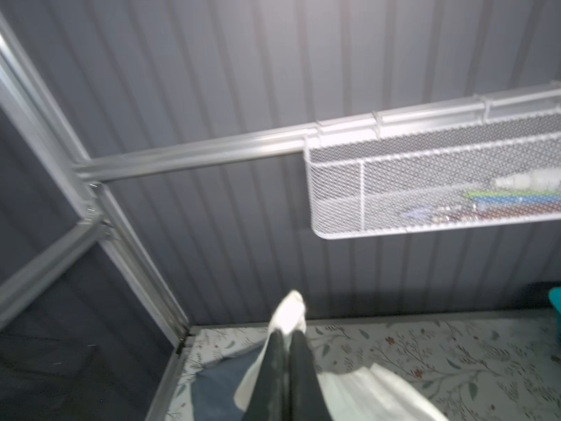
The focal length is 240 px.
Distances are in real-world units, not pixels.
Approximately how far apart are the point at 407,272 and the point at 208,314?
0.532 metres

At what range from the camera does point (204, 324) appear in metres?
0.700

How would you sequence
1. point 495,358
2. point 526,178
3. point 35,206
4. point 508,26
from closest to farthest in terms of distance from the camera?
point 508,26 → point 526,178 → point 35,206 → point 495,358

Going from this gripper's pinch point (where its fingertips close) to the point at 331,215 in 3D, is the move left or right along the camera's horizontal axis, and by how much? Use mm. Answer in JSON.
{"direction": "right", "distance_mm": 66}

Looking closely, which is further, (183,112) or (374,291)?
(374,291)

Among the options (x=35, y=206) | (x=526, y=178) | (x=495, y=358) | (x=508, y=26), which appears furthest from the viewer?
(x=495, y=358)

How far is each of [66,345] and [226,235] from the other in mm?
318

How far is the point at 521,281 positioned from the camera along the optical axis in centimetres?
51.1

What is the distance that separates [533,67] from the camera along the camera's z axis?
31.1cm

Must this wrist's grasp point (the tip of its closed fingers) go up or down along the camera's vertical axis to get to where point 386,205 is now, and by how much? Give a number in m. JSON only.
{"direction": "up", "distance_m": 0.058}

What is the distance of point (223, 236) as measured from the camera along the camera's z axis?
1.701ft

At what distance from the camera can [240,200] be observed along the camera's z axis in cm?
46.6

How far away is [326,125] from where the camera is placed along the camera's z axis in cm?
36.2

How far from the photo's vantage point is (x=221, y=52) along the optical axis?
1.114 feet

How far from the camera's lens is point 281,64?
0.339 meters

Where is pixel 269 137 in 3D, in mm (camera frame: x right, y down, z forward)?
(-18, -110, 383)

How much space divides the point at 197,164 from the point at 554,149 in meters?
0.492

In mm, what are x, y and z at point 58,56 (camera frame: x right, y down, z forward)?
(-333, -216, 361)

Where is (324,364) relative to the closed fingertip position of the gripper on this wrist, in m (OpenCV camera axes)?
(0.099, 0.273, 0.435)

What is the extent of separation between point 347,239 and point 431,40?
0.333 metres

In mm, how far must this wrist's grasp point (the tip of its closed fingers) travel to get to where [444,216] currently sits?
305

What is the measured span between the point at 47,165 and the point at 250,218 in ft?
1.160

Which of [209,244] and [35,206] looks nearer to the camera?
[35,206]

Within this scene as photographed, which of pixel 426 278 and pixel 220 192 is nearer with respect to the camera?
pixel 220 192

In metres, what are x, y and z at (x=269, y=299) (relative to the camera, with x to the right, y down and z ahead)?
(-0.028, 0.218, 0.617)

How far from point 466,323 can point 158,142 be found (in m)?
0.743

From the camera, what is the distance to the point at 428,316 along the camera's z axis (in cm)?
57.3
